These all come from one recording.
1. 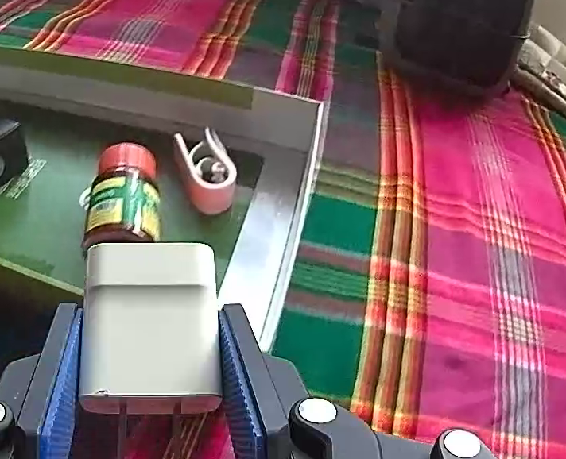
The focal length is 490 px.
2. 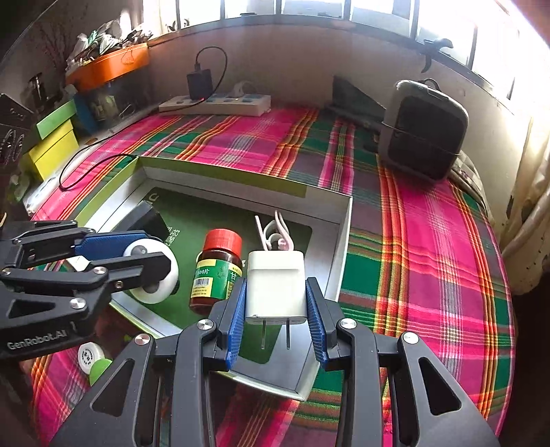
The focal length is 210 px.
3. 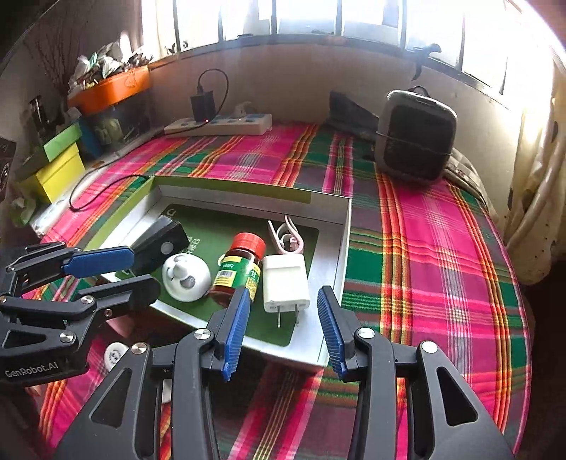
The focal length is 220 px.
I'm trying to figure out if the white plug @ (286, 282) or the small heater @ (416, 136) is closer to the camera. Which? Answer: the white plug
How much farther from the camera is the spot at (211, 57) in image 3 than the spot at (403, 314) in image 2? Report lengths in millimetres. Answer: 246 millimetres
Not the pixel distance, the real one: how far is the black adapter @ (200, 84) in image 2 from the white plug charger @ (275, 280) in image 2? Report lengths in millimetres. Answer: 438 millimetres
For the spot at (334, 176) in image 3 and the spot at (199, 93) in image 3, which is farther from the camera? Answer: the spot at (199, 93) in image 3
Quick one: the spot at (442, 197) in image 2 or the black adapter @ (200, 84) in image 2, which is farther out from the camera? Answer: the black adapter @ (200, 84) in image 2
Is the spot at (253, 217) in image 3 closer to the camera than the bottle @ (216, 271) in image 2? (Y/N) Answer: N
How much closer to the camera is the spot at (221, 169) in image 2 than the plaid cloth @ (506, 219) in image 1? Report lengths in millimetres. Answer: 96 millimetres
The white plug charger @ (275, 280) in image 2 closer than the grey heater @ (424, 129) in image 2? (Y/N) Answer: Y
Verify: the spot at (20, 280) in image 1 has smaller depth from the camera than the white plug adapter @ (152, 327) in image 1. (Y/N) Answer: N
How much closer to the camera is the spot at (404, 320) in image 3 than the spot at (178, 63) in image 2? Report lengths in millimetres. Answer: 240 millimetres
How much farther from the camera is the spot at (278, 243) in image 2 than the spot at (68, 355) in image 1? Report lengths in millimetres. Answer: 60 millimetres
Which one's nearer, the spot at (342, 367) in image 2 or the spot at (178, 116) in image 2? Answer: the spot at (342, 367) in image 2
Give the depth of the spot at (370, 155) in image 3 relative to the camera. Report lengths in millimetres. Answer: 339 millimetres
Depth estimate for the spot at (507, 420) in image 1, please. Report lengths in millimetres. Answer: 191 millimetres
